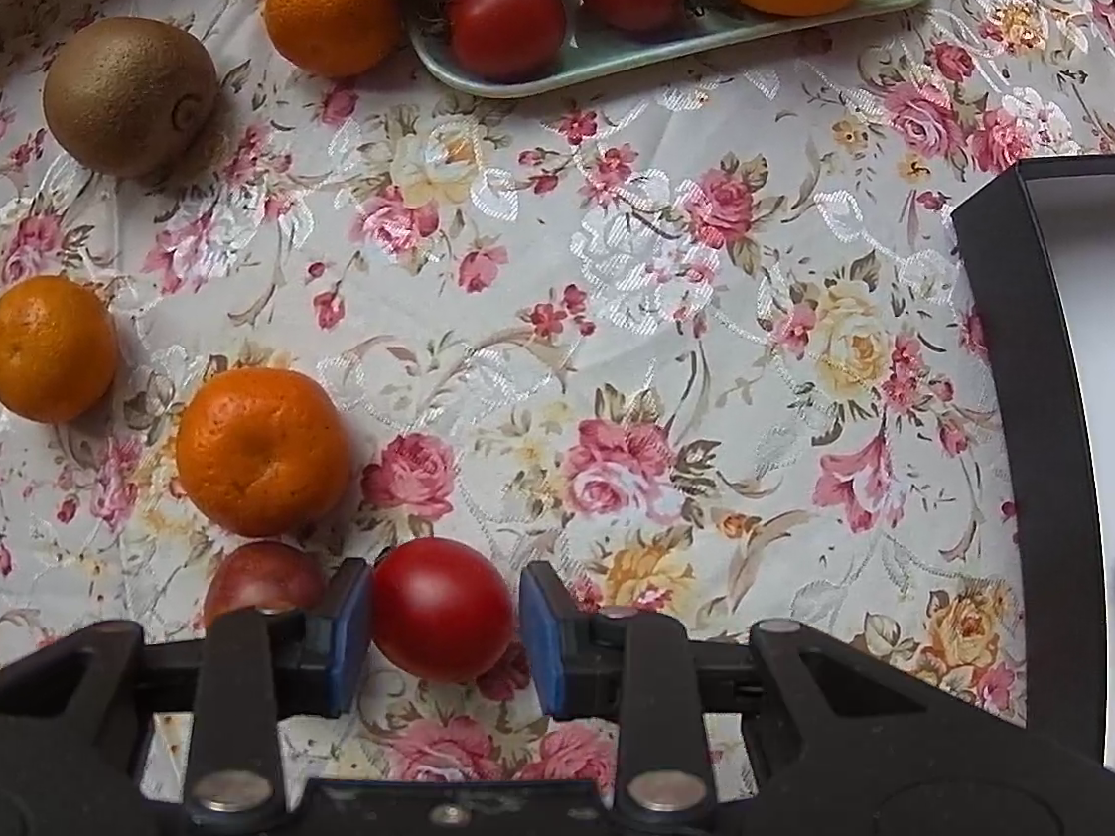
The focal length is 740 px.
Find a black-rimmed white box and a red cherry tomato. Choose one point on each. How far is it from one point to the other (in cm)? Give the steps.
Black-rimmed white box: at (1030, 382), depth ≈ 15.3 cm
Red cherry tomato: at (443, 610), depth ≈ 16.0 cm
Offset in the image plane ≈ 16.4 cm
Depth offset = 16.0 - 15.3 = 0.7 cm
Total distance = √(offset in the image plane² + depth offset²) = √(16.4² + 0.7²) = 16.4 cm
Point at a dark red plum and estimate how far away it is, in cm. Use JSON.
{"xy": [260, 581], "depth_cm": 16.7}
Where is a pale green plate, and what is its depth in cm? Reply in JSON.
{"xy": [682, 45], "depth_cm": 19.2}
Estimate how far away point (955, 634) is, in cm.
16.6
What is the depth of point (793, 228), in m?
0.190
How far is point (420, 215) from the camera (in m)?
0.205
